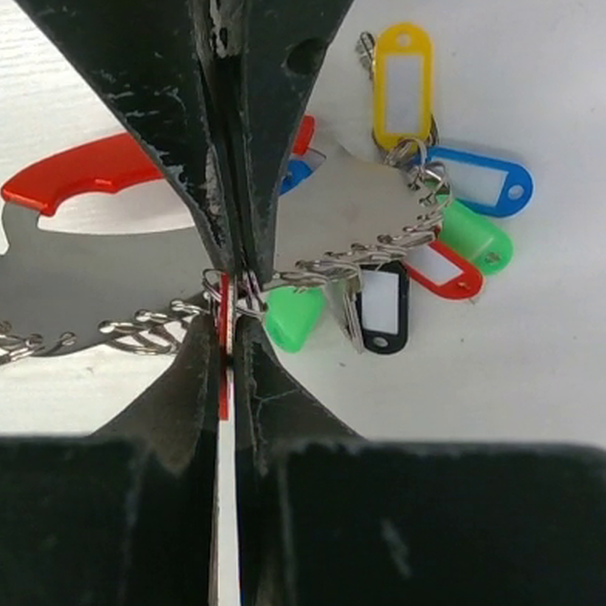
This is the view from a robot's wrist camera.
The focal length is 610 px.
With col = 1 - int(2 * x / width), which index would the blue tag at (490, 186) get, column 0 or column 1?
Column 0

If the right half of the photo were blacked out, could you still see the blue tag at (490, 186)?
No

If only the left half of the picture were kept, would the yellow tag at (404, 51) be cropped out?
Yes

